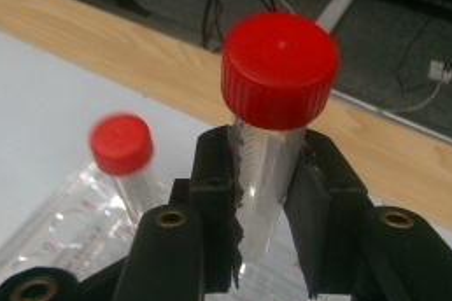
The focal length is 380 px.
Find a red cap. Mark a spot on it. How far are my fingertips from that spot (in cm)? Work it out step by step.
Where the fingertips would meet: at (253, 161), depth ~ 11.2 cm
Red cap: at (279, 51), depth ~ 5.8 cm
Forward = object depth - fingertip depth = 5.8 - 11.2 = -5.4 cm
Right of the fingertips ~ 0.0 cm
Down from the fingertips ~ -2.0 cm
Distance = sqrt(forward**2 + right**2 + down**2) = sqrt((-5.4)**2 + 0.0**2 + (-2.0)**2) = 5.8 cm
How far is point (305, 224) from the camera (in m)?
0.08
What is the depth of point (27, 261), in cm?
15.8
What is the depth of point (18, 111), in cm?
30.0
